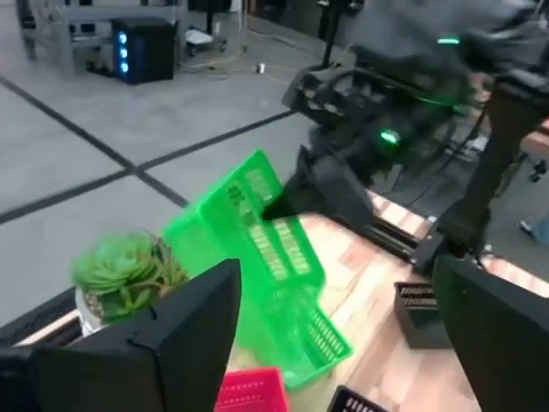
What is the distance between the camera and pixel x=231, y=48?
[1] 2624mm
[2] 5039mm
[2] 5039mm
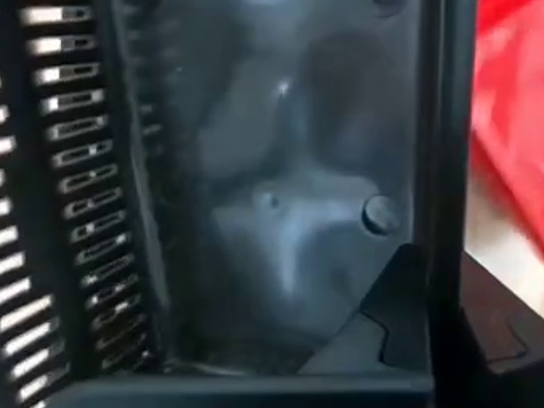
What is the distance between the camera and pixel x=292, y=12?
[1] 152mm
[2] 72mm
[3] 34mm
[1] 152mm
